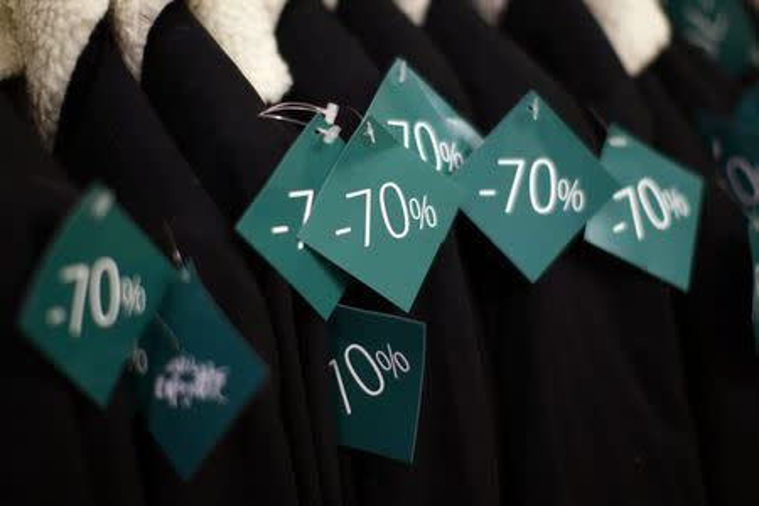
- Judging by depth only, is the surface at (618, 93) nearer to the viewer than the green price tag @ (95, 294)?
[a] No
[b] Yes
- a
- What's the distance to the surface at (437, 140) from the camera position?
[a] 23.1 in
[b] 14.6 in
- a
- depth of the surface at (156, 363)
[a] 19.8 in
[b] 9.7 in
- a
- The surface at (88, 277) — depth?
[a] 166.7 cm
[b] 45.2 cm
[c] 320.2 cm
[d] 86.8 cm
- b
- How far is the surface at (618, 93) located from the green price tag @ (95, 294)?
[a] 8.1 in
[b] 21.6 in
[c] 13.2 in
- c
